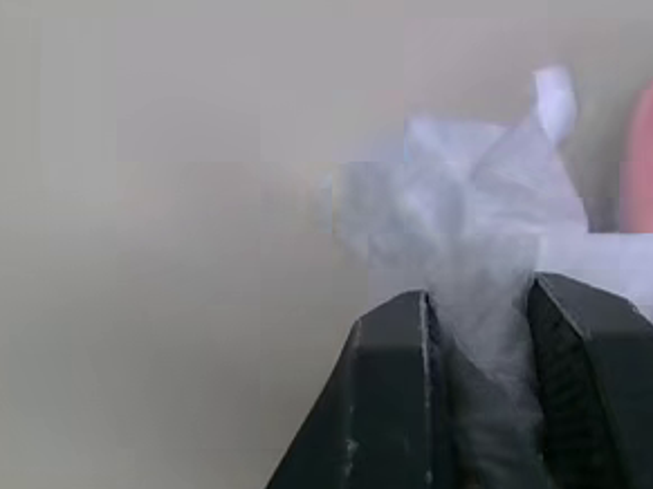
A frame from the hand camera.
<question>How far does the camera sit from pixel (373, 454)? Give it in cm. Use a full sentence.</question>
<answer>In this image, the depth of pixel (373, 454) is roughly 6.5 centimetres.</answer>
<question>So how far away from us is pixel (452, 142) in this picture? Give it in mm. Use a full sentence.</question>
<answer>From the lens, pixel (452, 142) is about 104 millimetres away.</answer>
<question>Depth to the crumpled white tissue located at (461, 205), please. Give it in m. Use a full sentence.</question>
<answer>The camera sees the crumpled white tissue located at (461, 205) at a depth of 0.097 metres.</answer>
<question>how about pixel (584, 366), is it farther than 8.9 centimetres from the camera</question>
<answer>No.</answer>
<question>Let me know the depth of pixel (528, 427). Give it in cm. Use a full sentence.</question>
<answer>Pixel (528, 427) is at a depth of 8.0 centimetres.</answer>
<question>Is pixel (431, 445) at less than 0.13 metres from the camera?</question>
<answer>Yes.</answer>
